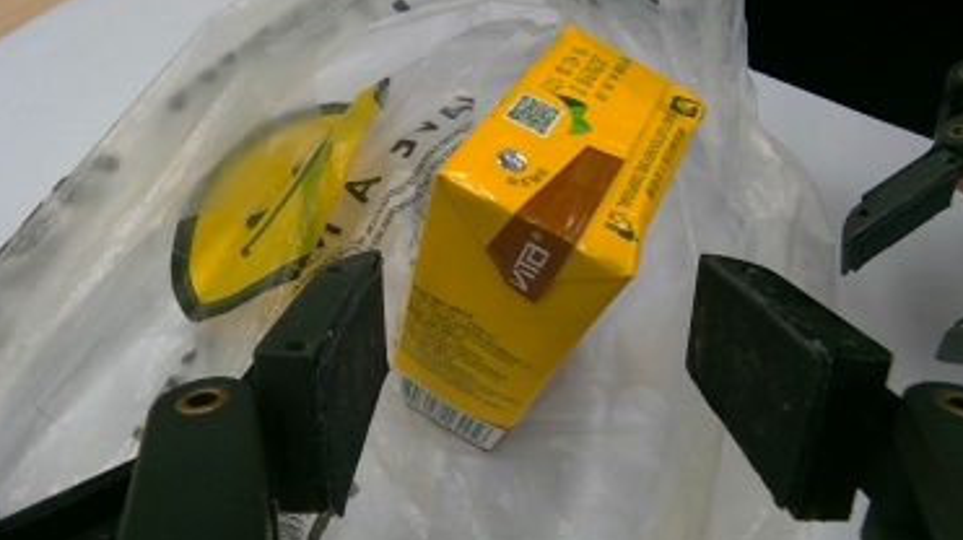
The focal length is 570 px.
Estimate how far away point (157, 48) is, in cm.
25.4
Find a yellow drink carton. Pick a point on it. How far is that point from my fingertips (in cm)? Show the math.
Where the fingertips would meet: pixel (532, 295), depth: about 11.2 cm
Yellow drink carton: pixel (554, 180), depth: about 10.8 cm
Forward = object depth - fingertip depth = 10.8 - 11.2 = -0.4 cm
Right of the fingertips: about 0.4 cm
Down from the fingertips: about -2.2 cm
Distance = sqrt(forward^2 + right^2 + down^2) = sqrt((-0.4)^2 + 0.4^2 + (-2.2)^2) = 2.3 cm
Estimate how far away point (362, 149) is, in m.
0.23
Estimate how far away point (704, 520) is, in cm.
19.0
